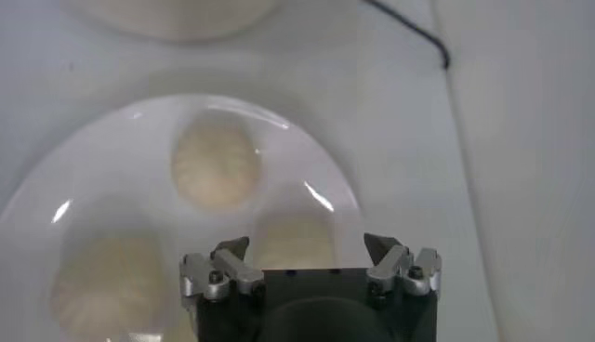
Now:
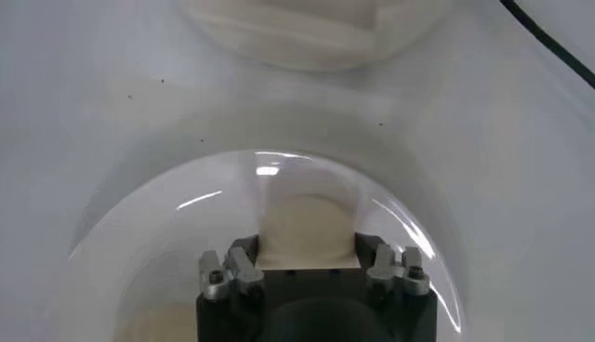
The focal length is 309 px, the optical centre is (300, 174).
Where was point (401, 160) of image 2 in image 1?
[284, 96]
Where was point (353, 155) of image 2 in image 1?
[246, 99]
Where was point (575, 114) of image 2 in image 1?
[402, 47]
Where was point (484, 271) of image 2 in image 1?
[368, 167]
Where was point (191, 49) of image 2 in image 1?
[90, 37]
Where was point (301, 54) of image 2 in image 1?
[186, 29]
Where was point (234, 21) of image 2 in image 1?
[124, 10]
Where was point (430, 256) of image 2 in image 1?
[321, 158]
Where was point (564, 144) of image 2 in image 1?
[401, 67]
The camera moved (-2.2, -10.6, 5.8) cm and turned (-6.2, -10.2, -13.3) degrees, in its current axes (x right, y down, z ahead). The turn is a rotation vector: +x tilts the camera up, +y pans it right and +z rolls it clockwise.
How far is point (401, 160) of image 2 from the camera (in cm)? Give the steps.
In image 1: (284, 96)
Lens distortion: small
Without the rotation = (284, 96) rotated by (6.2, 10.2, 13.3) degrees = (363, 63)
Parallax in y = 63 - 160 = -97 px
Pixels from centre = 63 - 174 = -111 px
Depth = (focal length * move down - pixels from centre * move ahead) / parallax = (309 * (-10.6) - (-111) * 5.8) / (-97) = (-3275.4 - (-643.8)) / (-97) = -2631.6 / (-97) = 27.1 cm
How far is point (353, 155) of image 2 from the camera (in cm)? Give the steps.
In image 1: (246, 99)
Lens distortion: small
Without the rotation = (246, 99) rotated by (6.2, 10.2, 13.3) degrees = (323, 59)
Parallax in y = 59 - 155 = -96 px
Pixels from centre = 59 - 174 = -115 px
Depth = (focal length * move down - pixels from centre * move ahead) / parallax = (309 * (-10.6) - (-115) * 5.8) / (-96) = (-3275.4 - (-667)) / (-96) = -2608.4 / (-96) = 27.2 cm
